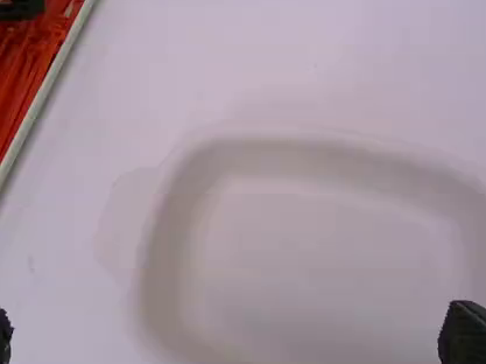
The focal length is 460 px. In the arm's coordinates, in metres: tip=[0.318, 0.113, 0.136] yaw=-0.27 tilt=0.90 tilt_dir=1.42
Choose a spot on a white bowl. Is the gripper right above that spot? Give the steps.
White bowl: pixel (317, 251)
Spot straight below the gripper: (276, 357)
Gap right in the picture ≈ 0.027 m
Gap up in the picture ≈ 0.056 m
Picture right, in the arm's axes = (cos(yaw), sin(yaw)) = (cos(-0.27), sin(-0.27)) = (0.964, -0.267)
Picture up, in the arm's axes = (-sin(yaw), cos(yaw)) = (0.267, 0.964)
Move = gap right * picture right + gap up * picture up = 0.027 * (0.964, -0.267) + 0.056 * (0.267, 0.964) = (0.041, 0.047) m
Target = tip + move = (0.318, 0.113) + (0.041, 0.047) = (0.359, 0.160) m
Length of the move = sqrt(0.041^2 + 0.047^2) = 0.062 m
Lined up (within 0.02 m)? 0.062 >= 0.02, so no
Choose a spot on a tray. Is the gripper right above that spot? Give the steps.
Tray: pixel (26, 139)
Spot straight below the gripper: (276, 357)
Gap right in the picture ≈ -0.172 m
Gap up in the picture ≈ 0.145 m
Picture right, in the arm's axes = (cos(yaw), sin(yaw)) = (cos(-0.27), sin(-0.27)) = (0.964, -0.267)
Picture up, in the arm's axes = (-sin(yaw), cos(yaw)) = (0.267, 0.964)
Move = gap right * picture right + gap up * picture up = -0.172 * (0.964, -0.267) + 0.145 * (0.267, 0.964) = (-0.127, 0.186) m
Target = tip + move = (0.318, 0.113) + (-0.127, 0.186) = (0.191, 0.299) m
Length of the move = sqrt((-0.127)^2 + 0.186^2) = 0.225 m
Lined up (within 0.02 m)? 0.225 >= 0.02, so no
